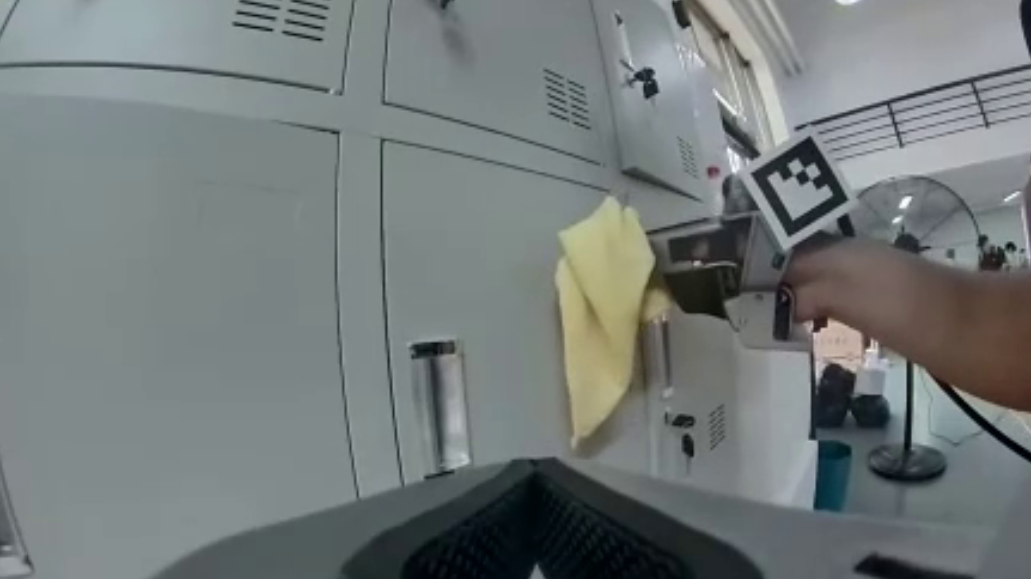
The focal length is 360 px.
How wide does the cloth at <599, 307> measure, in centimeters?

8.6 centimeters

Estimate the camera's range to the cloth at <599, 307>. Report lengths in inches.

10.9 inches

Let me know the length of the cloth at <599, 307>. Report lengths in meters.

0.171 meters

